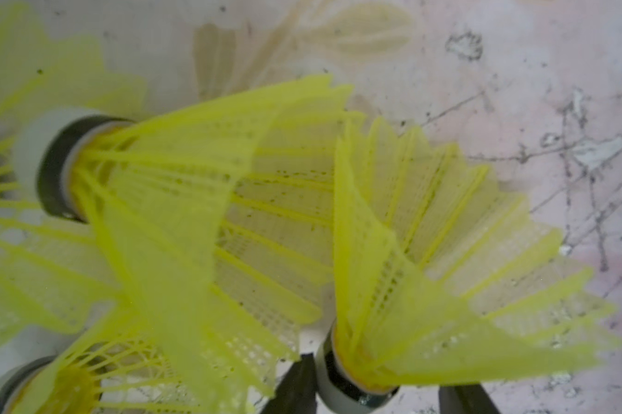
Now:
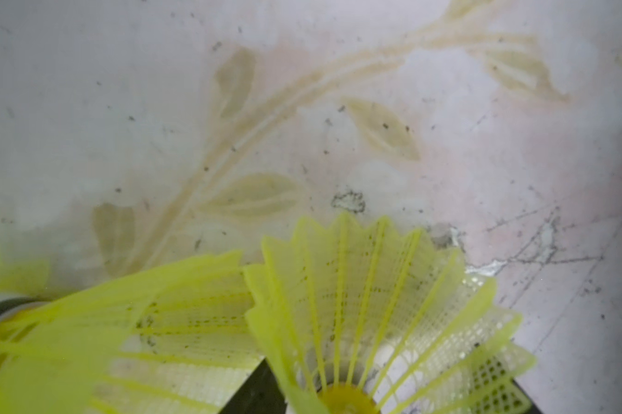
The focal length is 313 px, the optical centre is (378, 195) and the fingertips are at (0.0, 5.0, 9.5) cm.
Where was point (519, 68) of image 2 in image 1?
out of view
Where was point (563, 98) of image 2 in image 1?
out of view
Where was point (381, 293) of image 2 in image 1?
[483, 162]
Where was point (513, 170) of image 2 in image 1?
out of view
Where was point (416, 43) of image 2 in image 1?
out of view
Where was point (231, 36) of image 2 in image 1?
out of view
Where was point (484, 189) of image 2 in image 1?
out of view
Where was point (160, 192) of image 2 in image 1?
[265, 15]
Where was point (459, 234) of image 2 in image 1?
[583, 98]
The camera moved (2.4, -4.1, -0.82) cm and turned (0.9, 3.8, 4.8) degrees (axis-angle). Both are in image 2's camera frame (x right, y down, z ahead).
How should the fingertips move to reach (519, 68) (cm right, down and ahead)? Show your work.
Match in image 1: out of view, so can't triangulate
Depth ≈ 9.1 cm
Right of the camera ≈ 4.1 cm
Down from the camera ≈ -3.5 cm
Offset = (right, down, depth) - fingertips = (4.1, -3.5, 9.1) - (0.0, 5.0, 9.5) = (4.1, -8.5, -0.4) cm
Would closing now pinch that exact spot? no
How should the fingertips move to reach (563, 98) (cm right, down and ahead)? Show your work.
Match in image 1: out of view, so can't triangulate
Depth ≈ 9.3 cm
Right of the camera ≈ 5.5 cm
Down from the camera ≈ -2.7 cm
Offset = (right, down, depth) - fingertips = (5.5, -2.7, 9.3) - (0.0, 5.0, 9.5) = (5.5, -7.7, -0.2) cm
Would closing now pinch that exact spot? no
